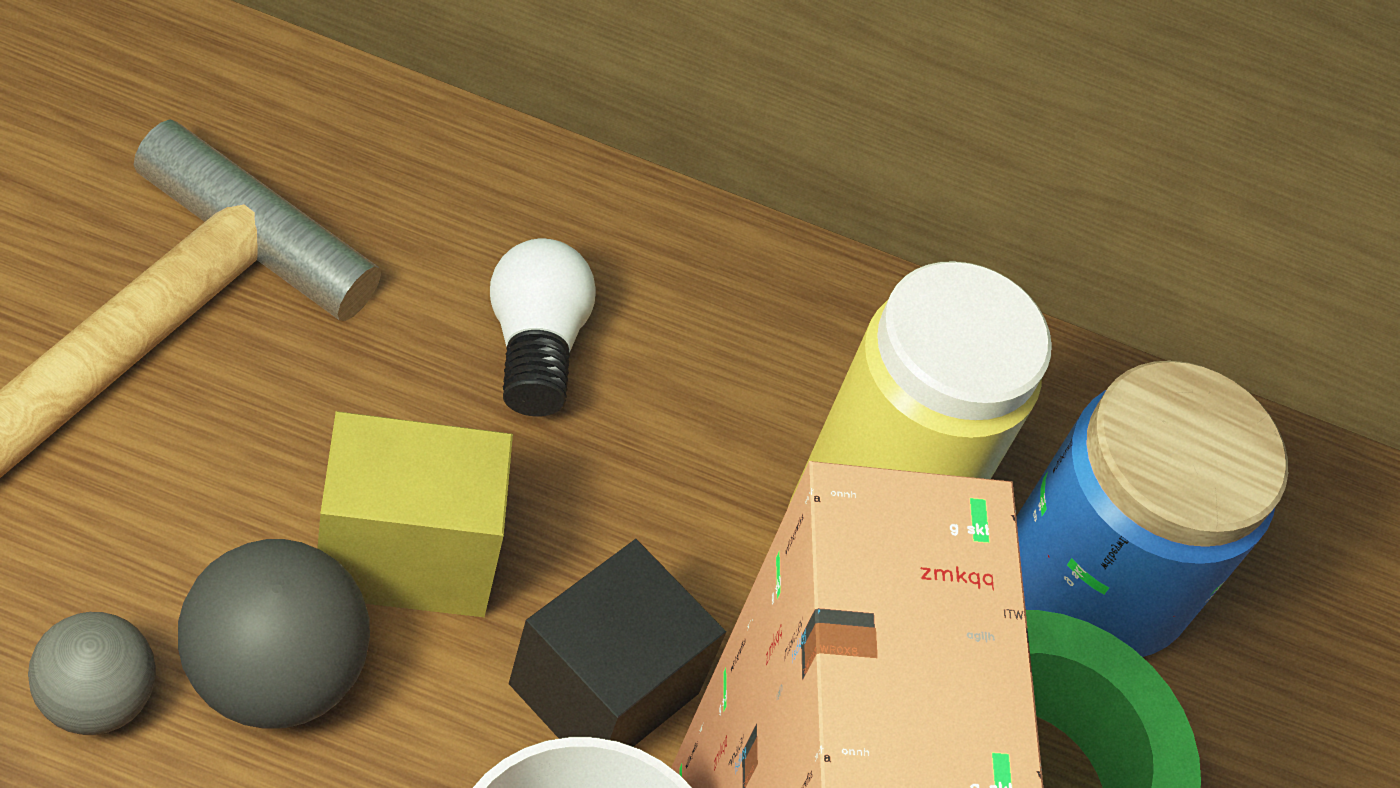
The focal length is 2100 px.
the jar at column 1151, row 502 depth value: 75.7 cm.
the ball at column 273, row 633 depth value: 70.9 cm.
the hammer at column 182, row 282 depth value: 82.6 cm.
the point at column 728, row 450 depth value: 86.2 cm.
the point at column 539, row 258 depth value: 84.3 cm.
